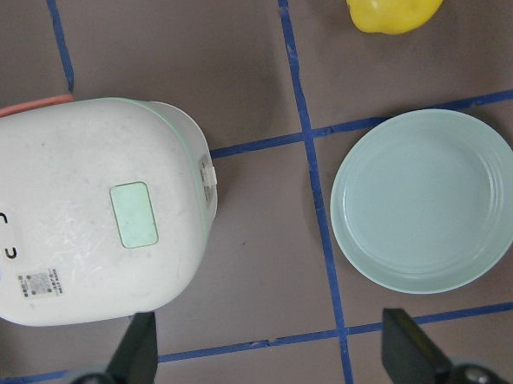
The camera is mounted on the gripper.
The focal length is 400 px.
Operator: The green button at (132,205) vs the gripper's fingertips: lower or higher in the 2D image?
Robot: higher
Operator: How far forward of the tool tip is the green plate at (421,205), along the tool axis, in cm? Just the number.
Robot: 28.6
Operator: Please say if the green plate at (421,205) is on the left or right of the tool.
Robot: right
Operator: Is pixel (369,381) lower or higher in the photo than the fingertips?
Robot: lower
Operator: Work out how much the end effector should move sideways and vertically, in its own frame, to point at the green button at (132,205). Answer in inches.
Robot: left: 3.3 / up: 1.0
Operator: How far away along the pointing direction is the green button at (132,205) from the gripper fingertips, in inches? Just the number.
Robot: 4.7
